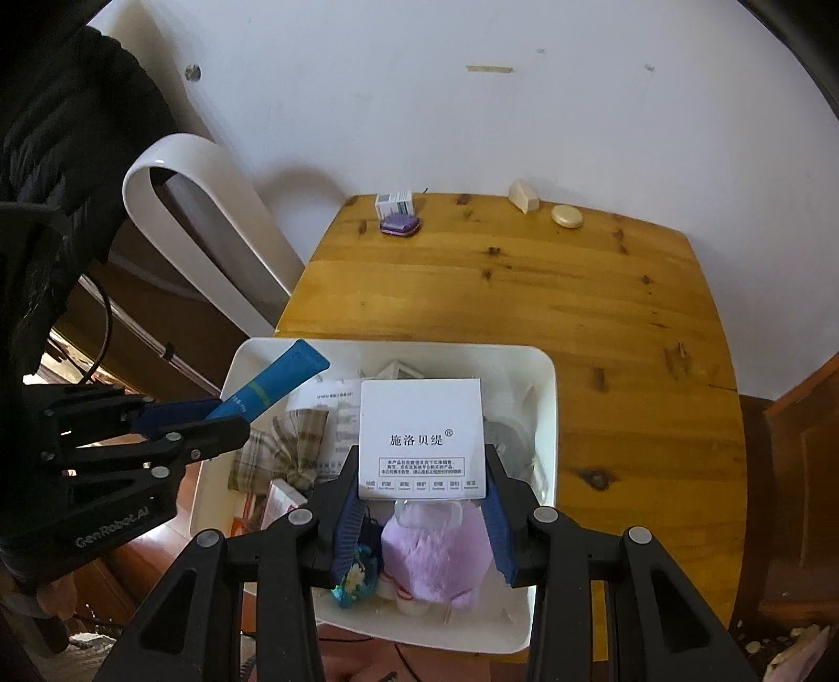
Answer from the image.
the white box at pixel (420, 438) grasp width: 4.2cm
farther of the white box at pixel (420, 438) and the purple plush at pixel (433, 551): the purple plush
measured depth of the white bin at pixel (543, 368): 25.8cm
